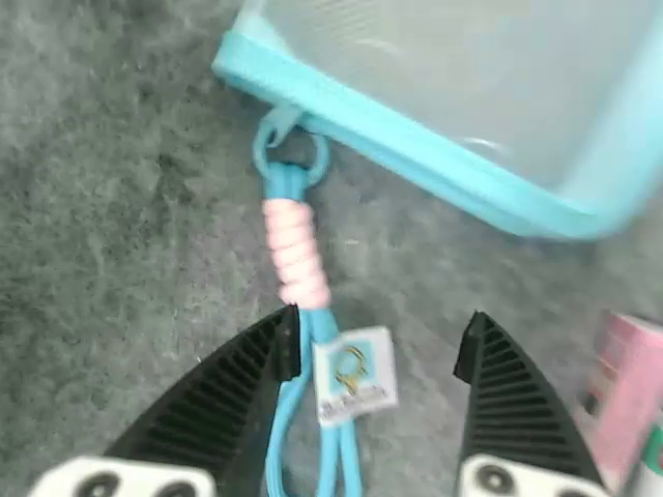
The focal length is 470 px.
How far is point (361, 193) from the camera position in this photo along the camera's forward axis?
0.15 meters

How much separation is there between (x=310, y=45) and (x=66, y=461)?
0.534 ft

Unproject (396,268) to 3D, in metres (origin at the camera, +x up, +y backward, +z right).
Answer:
(-0.007, -0.157, 0.018)

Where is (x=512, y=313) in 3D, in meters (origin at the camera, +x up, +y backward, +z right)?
(-0.022, -0.163, 0.059)

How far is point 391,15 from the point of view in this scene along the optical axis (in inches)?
5.59

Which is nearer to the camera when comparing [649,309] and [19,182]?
[19,182]

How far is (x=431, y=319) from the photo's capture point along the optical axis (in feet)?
0.53

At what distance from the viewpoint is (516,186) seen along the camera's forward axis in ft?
0.41

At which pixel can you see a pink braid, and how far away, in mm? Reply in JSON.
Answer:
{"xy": [295, 254], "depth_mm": 148}

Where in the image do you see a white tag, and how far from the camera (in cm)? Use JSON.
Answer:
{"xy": [354, 388], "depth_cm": 16.5}

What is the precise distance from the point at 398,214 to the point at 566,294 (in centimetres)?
6.6

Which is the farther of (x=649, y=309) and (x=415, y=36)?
(x=649, y=309)

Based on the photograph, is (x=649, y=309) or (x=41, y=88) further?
(x=649, y=309)

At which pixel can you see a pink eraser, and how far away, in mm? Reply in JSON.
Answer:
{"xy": [622, 378], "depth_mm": 155}

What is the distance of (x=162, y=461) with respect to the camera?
0.256ft

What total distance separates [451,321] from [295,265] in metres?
0.06

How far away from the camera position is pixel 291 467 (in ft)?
0.56

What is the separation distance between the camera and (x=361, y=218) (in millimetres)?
153

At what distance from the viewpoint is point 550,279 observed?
16.2cm
